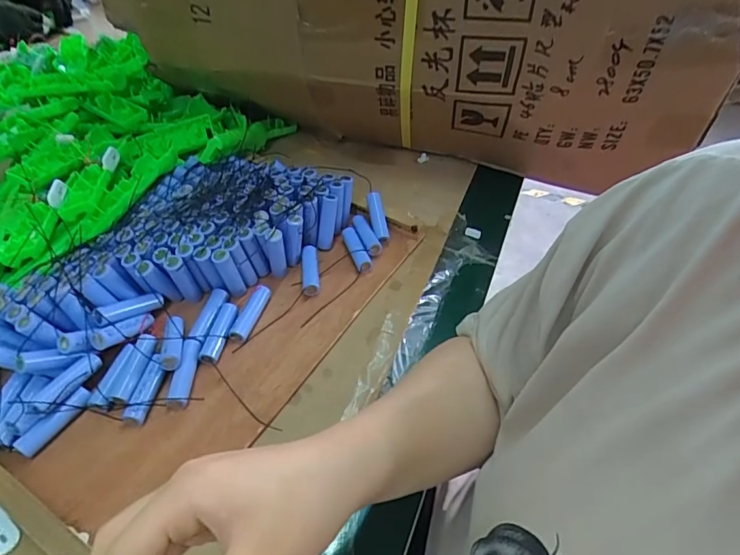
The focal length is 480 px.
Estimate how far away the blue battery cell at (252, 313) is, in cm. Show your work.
Endpoints: (266, 286), (236, 340)
Real size: about 6.5 cm
Apparent size = sqrt((266 - 236)^2 + (340 - 286)^2) = 62 px
Depth = focal length * real size / apparent size = 480 * 6.5 / 62 = 50.3 cm
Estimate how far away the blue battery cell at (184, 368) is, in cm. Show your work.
Endpoints: (194, 338), (175, 404)
Real size: about 6.4 cm
Apparent size = sqrt((194 - 175)^2 + (404 - 338)^2) = 69 px
Depth = focal length * real size / apparent size = 480 * 6.4 / 69 = 44.5 cm
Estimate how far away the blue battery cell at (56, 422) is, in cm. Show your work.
Endpoints: (18, 453), (90, 392)
Real size: about 8.1 cm
Apparent size = sqrt((90 - 18)^2 + (453 - 392)^2) = 94 px
Depth = focal length * real size / apparent size = 480 * 8.1 / 94 = 41.4 cm
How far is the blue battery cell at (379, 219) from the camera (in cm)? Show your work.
Endpoints: (372, 191), (382, 241)
Real size: about 6.5 cm
Apparent size = sqrt((382 - 372)^2 + (241 - 191)^2) = 51 px
Depth = focal length * real size / apparent size = 480 * 6.5 / 51 = 61.2 cm
